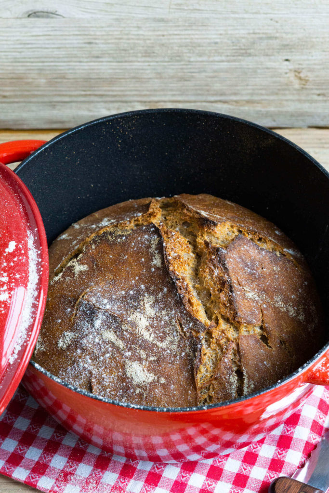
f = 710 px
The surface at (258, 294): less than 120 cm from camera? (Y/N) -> Y.
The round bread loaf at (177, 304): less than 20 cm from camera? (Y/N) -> N.
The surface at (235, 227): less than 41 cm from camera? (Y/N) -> N.
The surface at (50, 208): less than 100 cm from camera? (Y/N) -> Y.
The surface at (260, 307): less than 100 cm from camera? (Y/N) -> Y.
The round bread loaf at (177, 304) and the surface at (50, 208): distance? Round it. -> Approximately 19 cm.
